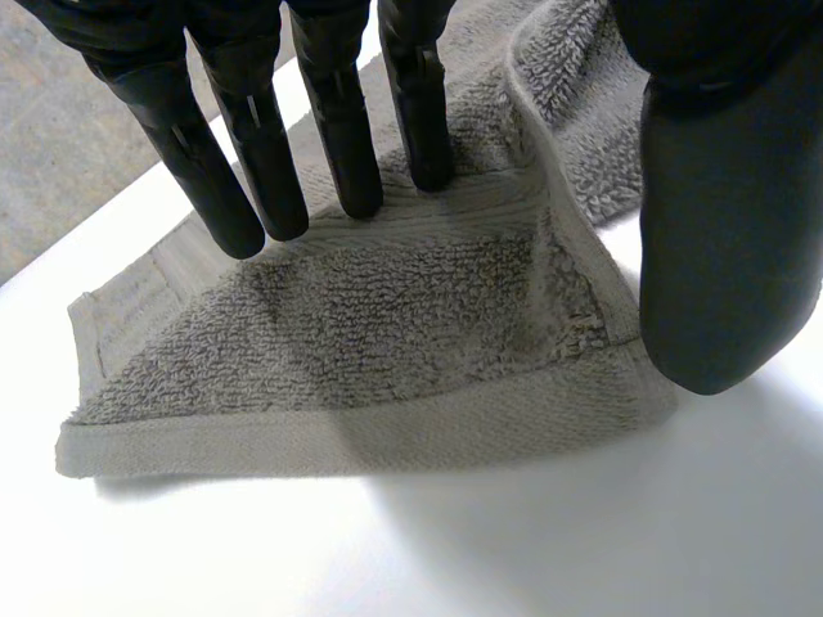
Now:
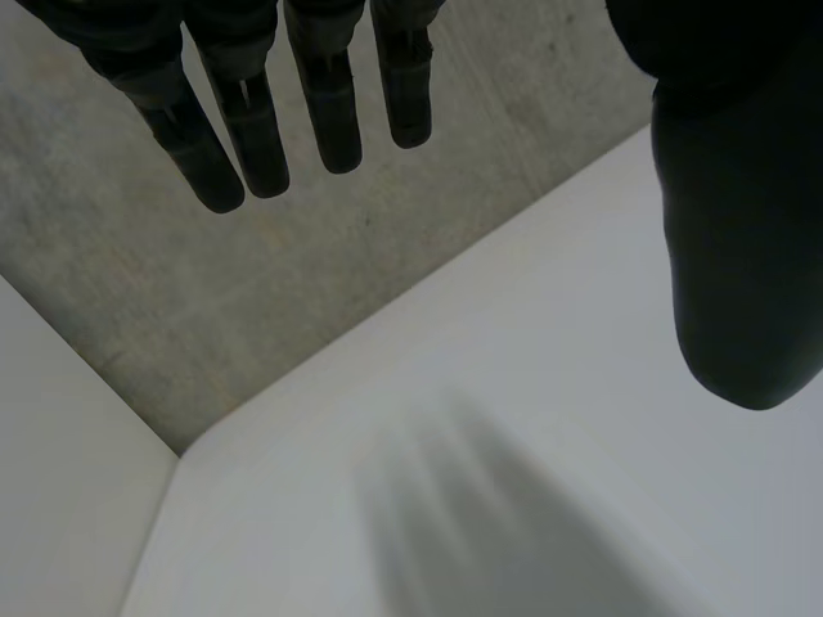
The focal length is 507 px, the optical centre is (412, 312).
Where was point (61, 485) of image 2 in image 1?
out of view
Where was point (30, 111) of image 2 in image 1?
out of view
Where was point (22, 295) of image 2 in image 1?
out of view
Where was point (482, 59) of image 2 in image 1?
out of view
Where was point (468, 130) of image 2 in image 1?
out of view
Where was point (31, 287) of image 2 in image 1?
out of view
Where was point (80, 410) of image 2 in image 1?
out of view
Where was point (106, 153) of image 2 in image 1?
out of view
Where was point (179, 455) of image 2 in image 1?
out of view
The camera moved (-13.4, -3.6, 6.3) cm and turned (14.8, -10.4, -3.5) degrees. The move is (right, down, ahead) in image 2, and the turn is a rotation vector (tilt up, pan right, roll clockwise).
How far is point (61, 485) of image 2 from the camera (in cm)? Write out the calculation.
Same point in image 1: out of view, so can't triangulate
Estimated depth ≈ 41.8 cm
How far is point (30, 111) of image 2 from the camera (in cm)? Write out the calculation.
Same point in image 1: out of view, so can't triangulate
Estimated depth ≈ 50.6 cm
